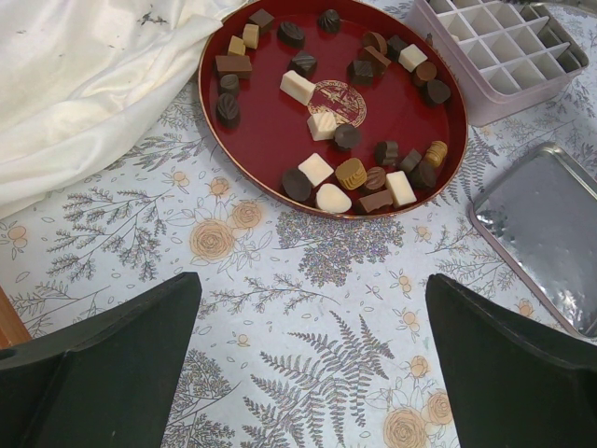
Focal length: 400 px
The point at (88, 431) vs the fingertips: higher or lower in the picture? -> Lower
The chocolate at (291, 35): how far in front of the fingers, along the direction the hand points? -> Around 38.6cm
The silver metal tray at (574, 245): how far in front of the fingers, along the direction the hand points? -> Around 19.9cm
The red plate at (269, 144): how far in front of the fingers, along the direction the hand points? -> Around 25.0cm
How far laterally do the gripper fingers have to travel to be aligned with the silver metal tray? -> 29.5cm to the right
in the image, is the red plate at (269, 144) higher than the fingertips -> Yes
